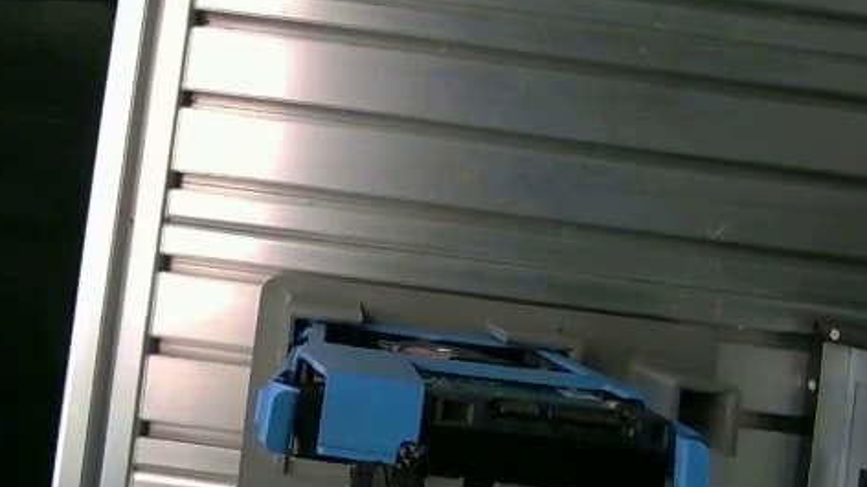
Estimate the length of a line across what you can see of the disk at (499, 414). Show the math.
Physical span ≈ 11.5 cm
Edges: (263, 385), (704, 440)
Span in the image = √((704 − 263)² + (440 − 385)²) = 444 px
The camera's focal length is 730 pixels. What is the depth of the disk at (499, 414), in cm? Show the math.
Depth = focal length × physical span / span in the image = 730 × 11.5 / 444 = 18.9 cm
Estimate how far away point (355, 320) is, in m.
0.303
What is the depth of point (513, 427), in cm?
19.2
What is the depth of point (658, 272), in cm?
34.8
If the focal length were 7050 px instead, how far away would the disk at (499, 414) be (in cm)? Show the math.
Depth = focal length × physical span / span in the image = 7050 × 11.5 / 444 = 182.6 cm
